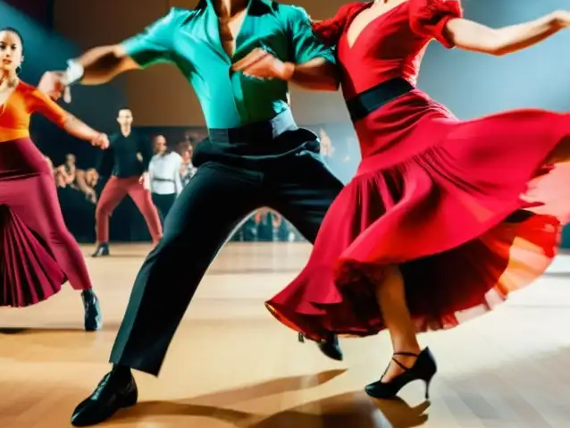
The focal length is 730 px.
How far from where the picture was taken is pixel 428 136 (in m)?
2.03

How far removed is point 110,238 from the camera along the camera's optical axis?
1025cm

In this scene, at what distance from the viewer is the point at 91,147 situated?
33.1 feet

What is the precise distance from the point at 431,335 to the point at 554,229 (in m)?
1.25

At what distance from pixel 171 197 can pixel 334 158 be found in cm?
233

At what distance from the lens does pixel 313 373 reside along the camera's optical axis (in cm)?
247

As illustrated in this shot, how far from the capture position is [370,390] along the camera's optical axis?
212 centimetres

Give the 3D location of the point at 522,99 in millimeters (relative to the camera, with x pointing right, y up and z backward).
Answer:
(3233, 1557, -9692)

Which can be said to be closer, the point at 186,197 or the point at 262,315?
the point at 186,197

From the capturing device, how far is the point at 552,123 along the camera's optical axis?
185 centimetres

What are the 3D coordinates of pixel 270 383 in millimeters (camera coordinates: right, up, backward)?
(-45, -534, -2331)

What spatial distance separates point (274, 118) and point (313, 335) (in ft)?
2.09

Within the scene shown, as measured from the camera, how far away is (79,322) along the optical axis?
3657 millimetres

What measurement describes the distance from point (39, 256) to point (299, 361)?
1366 millimetres

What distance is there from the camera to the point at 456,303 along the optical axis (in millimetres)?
2174

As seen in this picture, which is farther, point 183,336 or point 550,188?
point 183,336

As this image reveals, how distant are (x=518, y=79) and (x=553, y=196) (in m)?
8.04

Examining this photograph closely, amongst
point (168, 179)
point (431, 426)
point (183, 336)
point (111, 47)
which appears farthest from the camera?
point (168, 179)

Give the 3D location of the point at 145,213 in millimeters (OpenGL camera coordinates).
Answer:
(-1398, 14, -7380)

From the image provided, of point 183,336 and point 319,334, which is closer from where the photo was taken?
point 319,334

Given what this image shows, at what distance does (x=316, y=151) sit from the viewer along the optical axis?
222 cm

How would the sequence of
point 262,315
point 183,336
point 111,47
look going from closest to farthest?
1. point 111,47
2. point 183,336
3. point 262,315

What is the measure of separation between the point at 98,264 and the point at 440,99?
5452mm
